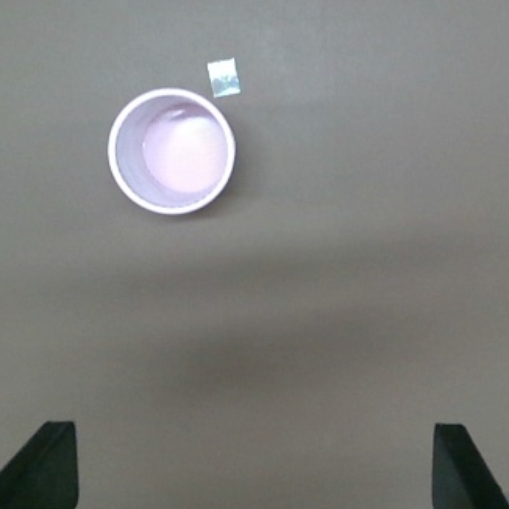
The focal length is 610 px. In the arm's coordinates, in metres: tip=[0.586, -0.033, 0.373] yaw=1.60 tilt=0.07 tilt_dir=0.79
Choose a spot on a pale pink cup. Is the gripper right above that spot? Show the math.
Pale pink cup: pixel (170, 153)
Where the gripper would land: (263, 219)
Offset right in the image: about -0.078 m
Offset up in the image: about 0.061 m
Image right, in the arm's axes = (cos(yaw), sin(yaw)) = (cos(1.60), sin(1.60)) = (-0.029, 1.000)
Image up, in the arm's axes = (-sin(yaw), cos(yaw)) = (-1.000, -0.029)
Move = offset right * image right + offset up * image up = -0.078 * (-0.029, 1.000) + 0.061 * (-1.000, -0.029) = (-0.059, -0.080) m
Target = tip + move = (0.586, -0.033) + (-0.059, -0.080) = (0.527, -0.113) m
Length of the move = sqrt((-0.059)^2 + (-0.080)^2) = 0.099 m
Lined up (within 0.02 m)? 0.099 >= 0.02, so no
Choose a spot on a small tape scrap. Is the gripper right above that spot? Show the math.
Small tape scrap: pixel (224, 77)
Where the gripper would land: (263, 219)
Offset right in the image: about -0.030 m
Offset up in the image: about 0.126 m
Image right, in the arm's axes = (cos(yaw), sin(yaw)) = (cos(1.60), sin(1.60)) = (-0.029, 1.000)
Image up, in the arm's axes = (-sin(yaw), cos(yaw)) = (-1.000, -0.029)
Move = offset right * image right + offset up * image up = -0.030 * (-0.029, 1.000) + 0.126 * (-1.000, -0.029) = (-0.125, -0.034) m
Target = tip + move = (0.586, -0.033) + (-0.125, -0.034) = (0.461, -0.067) m
Length of the move = sqrt((-0.125)^2 + (-0.034)^2) = 0.130 m
Lined up (within 0.02 m)? 0.130 >= 0.02, so no
